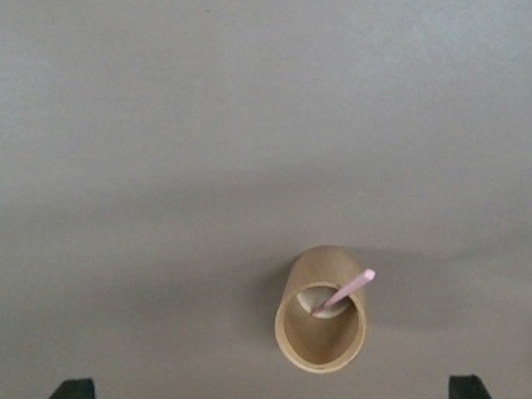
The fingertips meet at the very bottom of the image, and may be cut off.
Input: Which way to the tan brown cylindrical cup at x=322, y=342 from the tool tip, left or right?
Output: Going by the photo, right.
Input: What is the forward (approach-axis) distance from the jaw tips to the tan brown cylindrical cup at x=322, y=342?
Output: 389 mm from the fingertips.
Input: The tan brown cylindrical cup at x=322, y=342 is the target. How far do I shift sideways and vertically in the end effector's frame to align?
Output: It's 22 mm right and 153 mm down.
